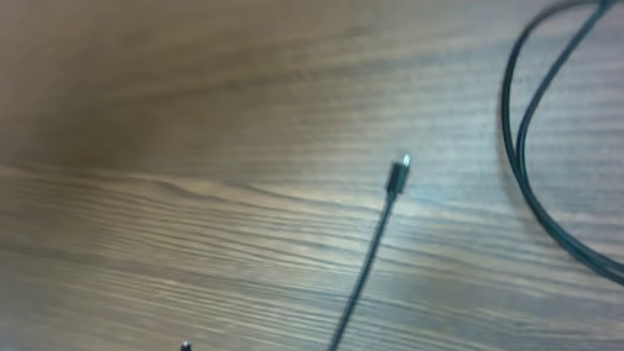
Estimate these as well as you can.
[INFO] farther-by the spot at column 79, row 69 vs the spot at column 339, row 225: 0.07 meters.
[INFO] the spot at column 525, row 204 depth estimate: 0.31 meters.
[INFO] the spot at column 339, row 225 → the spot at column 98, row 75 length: 0.24 meters.
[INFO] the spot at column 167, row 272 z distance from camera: 0.37 meters.
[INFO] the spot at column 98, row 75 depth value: 0.40 meters.
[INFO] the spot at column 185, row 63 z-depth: 0.38 meters.
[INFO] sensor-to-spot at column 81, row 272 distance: 0.39 meters.
